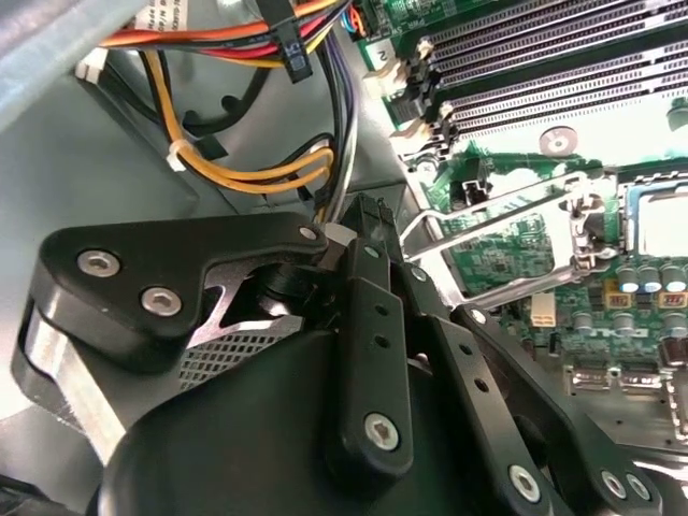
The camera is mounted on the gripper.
Please tell me the depth of the spot at (58, 251) as seen from the camera. [cm]
Answer: Around 6.9 cm.
So how far away from us is the spot at (63, 355) in this picture in cm?
Answer: Somewhere near 6.8 cm.
how about the spot at (113, 98), is it farther than 25 cm from the camera
Yes or no?
Answer: No.
